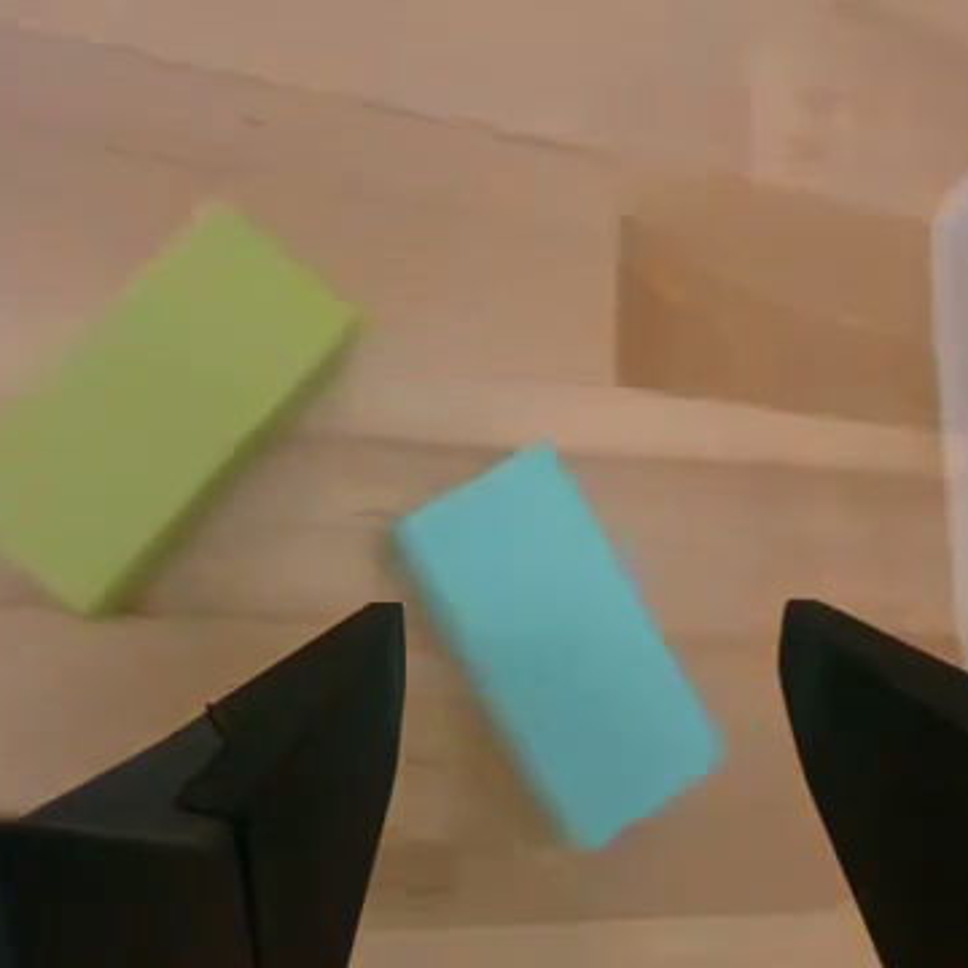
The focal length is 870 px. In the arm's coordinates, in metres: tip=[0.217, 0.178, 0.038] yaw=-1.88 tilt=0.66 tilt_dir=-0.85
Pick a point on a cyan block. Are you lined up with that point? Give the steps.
Cyan block: pixel (557, 641)
Spot straight below the gripper: (492, 650)
Gap right in the image ~ 0.010 m
Gap up in the image ~ 0.001 m
Image right, in the arm's axes = (cos(yaw), sin(yaw)) = (cos(-1.88), sin(-1.88)) = (-0.304, -0.953)
Image up, in the arm's axes = (-sin(yaw), cos(yaw)) = (0.953, -0.304)
Move = gap right * image right + gap up * image up = 0.010 * (-0.304, -0.953) + 0.001 * (0.953, -0.304) = (-0.002, -0.010) m
New position = tip + move = (0.217, 0.178) + (-0.002, -0.010) = (0.215, 0.168) m
Distance to move = sqrt((-0.002)**2 + (-0.010)**2) = 0.010 m
Lined up (within 0.02 m)? 0.010 < 0.02, so yes
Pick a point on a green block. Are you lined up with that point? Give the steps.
Green block: pixel (143, 404)
Spot straight below the gripper: (492, 650)
Gap right in the image ~ -0.054 m
Gap up in the image ~ 0.034 m
Image right, in the arm's axes = (cos(yaw), sin(yaw)) = (cos(-1.88), sin(-1.88)) = (-0.304, -0.953)
Image up, in the arm's axes = (-sin(yaw), cos(yaw)) = (0.953, -0.304)
Move = gap right * image right + gap up * image up = -0.054 * (-0.304, -0.953) + 0.034 * (0.953, -0.304) = (0.049, 0.041) m
New position = tip + move = (0.217, 0.178) + (0.049, 0.041) = (0.266, 0.219) m
Distance to move = sqrt(0.049**2 + 0.041**2) = 0.064 m
Lined up (within 0.02 m)? 0.064 >= 0.02, so no
